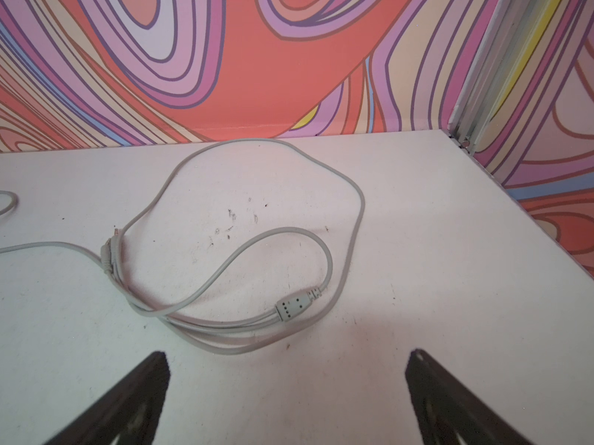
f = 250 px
Input: So how far away from us is the surface at (339,28) in this picture (metres)? Number only.
Output: 0.330
Input: So how far away from us is the surface at (119,352) in this picture (metres)? Number only.
Output: 0.171
Input: So how far away from us is the surface at (189,276) in this picture (metres)? Number only.
Output: 0.213
